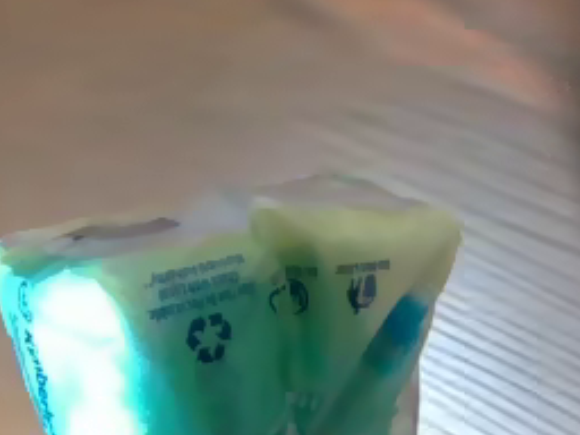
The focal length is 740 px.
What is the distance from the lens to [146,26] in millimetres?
221

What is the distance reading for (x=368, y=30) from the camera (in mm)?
190

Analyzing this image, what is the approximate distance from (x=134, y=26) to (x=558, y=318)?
0.142 metres

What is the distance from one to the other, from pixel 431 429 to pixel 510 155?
73 millimetres

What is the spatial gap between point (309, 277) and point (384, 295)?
11 millimetres

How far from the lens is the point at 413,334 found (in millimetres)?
94

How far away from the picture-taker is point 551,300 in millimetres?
180

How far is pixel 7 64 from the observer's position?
0.250 metres

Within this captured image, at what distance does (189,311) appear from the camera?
2.74 inches

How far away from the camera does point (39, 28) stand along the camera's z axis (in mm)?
241

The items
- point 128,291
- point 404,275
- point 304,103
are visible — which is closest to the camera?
point 128,291

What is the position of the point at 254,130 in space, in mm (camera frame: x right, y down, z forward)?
(-11, -24, 209)

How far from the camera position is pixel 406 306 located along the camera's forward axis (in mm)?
92

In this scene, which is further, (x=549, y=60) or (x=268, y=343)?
(x=549, y=60)

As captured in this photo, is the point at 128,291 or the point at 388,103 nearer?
the point at 128,291

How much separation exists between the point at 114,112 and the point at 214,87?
0.039 meters

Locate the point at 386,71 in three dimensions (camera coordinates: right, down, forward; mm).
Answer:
(22, -35, 190)

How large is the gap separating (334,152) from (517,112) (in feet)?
0.148

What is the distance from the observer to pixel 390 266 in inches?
3.53

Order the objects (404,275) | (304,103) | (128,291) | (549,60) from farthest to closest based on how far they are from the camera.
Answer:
(304,103), (549,60), (404,275), (128,291)

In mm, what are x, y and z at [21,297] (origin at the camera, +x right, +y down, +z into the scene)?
(-27, 8, 71)

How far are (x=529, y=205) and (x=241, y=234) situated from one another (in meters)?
0.119
